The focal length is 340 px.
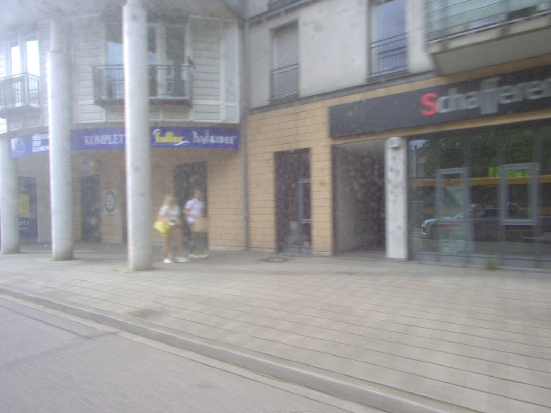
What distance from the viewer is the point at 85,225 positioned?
55.8ft

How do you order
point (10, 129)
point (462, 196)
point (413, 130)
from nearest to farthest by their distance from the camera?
point (413, 130)
point (462, 196)
point (10, 129)

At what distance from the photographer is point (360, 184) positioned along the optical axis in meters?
10.9

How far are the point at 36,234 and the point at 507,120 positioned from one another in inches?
737

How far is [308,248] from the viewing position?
1000 centimetres

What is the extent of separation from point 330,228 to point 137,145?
519cm

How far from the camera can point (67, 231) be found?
10.2 metres

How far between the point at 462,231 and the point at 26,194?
17870 millimetres

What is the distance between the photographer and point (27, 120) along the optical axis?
11.2 metres

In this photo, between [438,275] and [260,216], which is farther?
[260,216]

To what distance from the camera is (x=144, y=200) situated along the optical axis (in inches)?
314

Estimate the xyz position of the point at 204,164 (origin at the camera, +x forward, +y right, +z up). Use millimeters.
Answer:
(12507, -2571, 1458)

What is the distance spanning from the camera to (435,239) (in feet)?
31.9

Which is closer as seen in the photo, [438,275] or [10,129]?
[438,275]

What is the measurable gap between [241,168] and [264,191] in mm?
1189

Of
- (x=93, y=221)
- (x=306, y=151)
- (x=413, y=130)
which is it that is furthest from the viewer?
(x=93, y=221)

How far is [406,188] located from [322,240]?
2612mm

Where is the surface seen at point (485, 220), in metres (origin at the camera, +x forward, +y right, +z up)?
(13.92, 8.94, -0.58)

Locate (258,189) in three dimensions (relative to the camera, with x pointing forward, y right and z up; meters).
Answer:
(10.59, -0.51, 0.51)

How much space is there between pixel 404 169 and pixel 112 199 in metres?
12.5

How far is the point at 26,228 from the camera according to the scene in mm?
16039

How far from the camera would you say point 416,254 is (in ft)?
26.9
